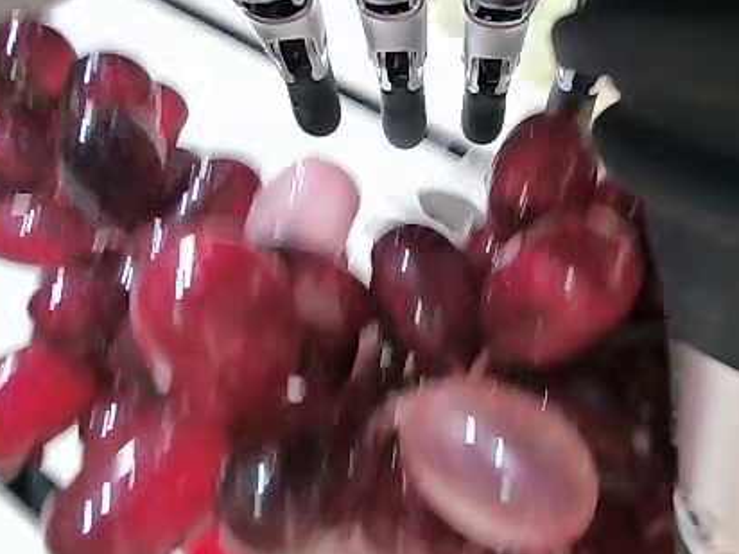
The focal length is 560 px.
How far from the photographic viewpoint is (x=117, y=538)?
0.088 meters

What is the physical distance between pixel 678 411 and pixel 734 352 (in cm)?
1.2

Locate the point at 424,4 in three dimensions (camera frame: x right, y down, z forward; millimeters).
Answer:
(13, -65, 133)

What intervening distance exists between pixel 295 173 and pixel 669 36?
66 mm

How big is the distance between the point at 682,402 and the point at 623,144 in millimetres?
34

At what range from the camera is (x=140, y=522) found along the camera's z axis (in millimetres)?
89

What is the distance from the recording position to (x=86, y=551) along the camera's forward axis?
0.290ft

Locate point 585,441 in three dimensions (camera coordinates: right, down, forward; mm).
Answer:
(33, 25, 83)

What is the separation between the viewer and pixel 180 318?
0.259 feet

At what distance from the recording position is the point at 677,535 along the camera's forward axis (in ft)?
0.248

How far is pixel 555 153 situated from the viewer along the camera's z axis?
9.1 cm

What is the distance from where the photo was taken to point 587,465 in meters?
0.074

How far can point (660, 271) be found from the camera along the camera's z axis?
6.9 cm

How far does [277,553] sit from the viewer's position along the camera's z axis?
84mm

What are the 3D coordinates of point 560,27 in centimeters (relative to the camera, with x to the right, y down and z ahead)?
(2.2, -2.9, 6.3)
